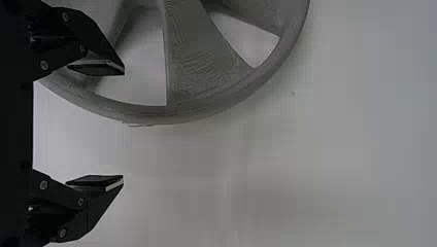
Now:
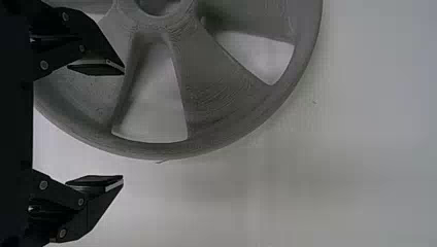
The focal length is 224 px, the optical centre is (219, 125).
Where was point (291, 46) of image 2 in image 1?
[276, 37]
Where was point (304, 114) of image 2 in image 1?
[281, 101]
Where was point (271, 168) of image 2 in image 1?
[245, 148]
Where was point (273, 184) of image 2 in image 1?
[245, 165]
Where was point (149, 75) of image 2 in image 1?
[137, 39]
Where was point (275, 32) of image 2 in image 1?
[264, 20]
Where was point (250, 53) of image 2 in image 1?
[239, 36]
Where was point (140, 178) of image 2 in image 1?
[109, 142]
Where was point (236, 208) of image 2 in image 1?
[205, 185]
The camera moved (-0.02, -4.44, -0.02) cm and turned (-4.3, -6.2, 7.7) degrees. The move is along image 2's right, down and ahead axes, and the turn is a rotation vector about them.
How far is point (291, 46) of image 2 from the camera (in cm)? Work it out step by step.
Same point in image 1: (276, 37)
Lens distortion: small
Corrected for the turn = (276, 37) rotated by (4.3, 6.2, -7.7) degrees = (291, 5)
Disparity in y = 5 − 46 = -41 px
Pixels from centre = 5 − 125 = -120 px
Depth = (focal length × move down − pixels from centre × move ahead) ÷ disparity = (224 × (-4.44) − (-120) × (-0.02)) ÷ (-41) = (-994.56 − 2.4) ÷ (-41) = -996.96 ÷ (-41) = 24.3 cm
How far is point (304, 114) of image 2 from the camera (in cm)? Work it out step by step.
Same point in image 1: (281, 101)
Lens distortion: small
Corrected for the turn = (281, 101) rotated by (4.3, 6.2, -7.7) degrees = (304, 72)
Disparity in y = 72 − 114 = -42 px
Pixels from centre = 72 − 125 = -53 px
Depth = (focal length × move down − pixels from centre × move ahead) ÷ disparity = (224 × (-4.44) − (-53) × (-0.02)) ÷ (-42) = (-994.56 − 1.06) ÷ (-42) = -995.62 ÷ (-42) = 23.7 cm
